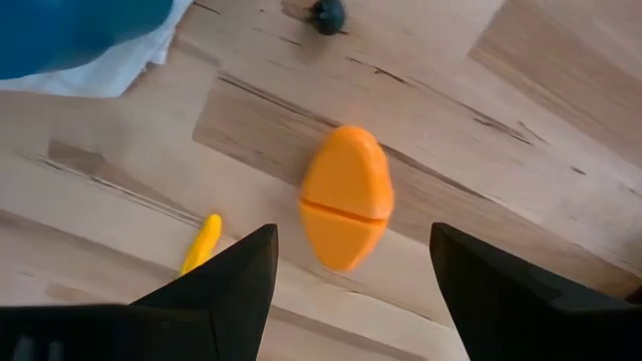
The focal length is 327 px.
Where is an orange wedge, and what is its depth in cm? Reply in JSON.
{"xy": [346, 196], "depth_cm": 14.7}
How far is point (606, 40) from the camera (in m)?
0.148
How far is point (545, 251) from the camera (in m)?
0.201
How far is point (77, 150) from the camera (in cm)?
16.5
